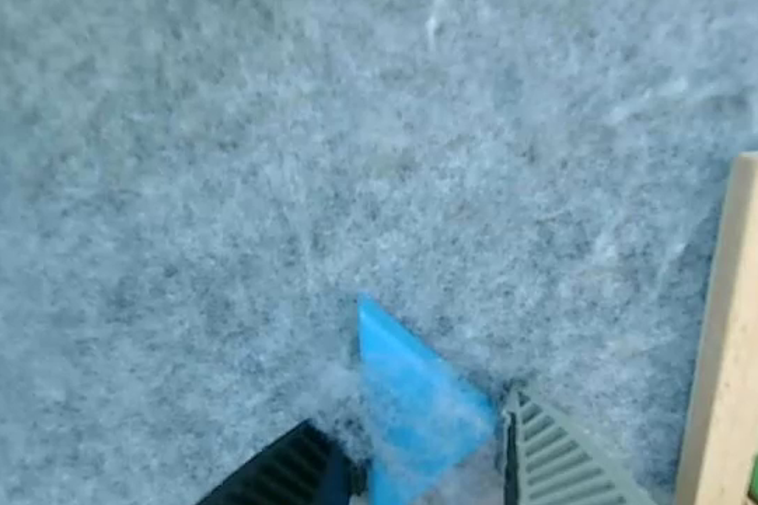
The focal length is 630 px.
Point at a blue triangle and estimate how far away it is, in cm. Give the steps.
Location: (428, 418)
Opposite edges: (365, 412), (491, 404)
Apparent size = sqrt((491 - 365)^2 + (412 - 404)^2) = 126 px
Real size ≈ 2.4 cm
Distance from the camera = focal length * real size / apparent size = 630 * 2.4 / 126 = 12.0 cm
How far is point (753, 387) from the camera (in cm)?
10.7
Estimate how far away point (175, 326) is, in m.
0.115
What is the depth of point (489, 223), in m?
0.106
